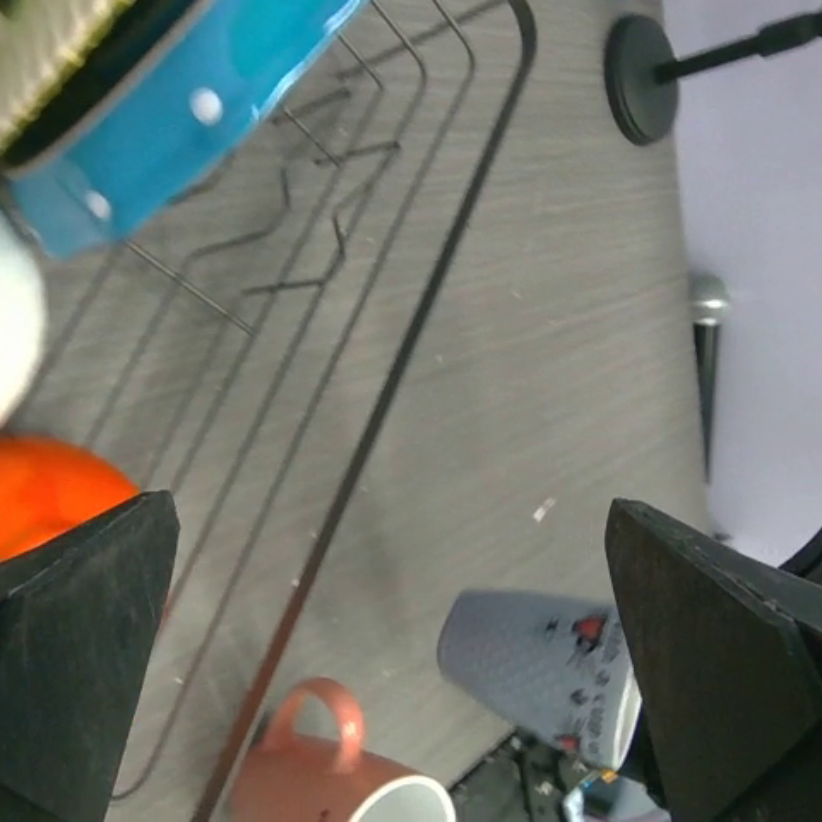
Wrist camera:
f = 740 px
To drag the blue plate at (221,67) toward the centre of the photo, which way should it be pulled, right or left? right
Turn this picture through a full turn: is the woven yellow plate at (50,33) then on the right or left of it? left
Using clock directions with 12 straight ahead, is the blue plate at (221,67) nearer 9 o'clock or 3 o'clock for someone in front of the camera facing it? 3 o'clock
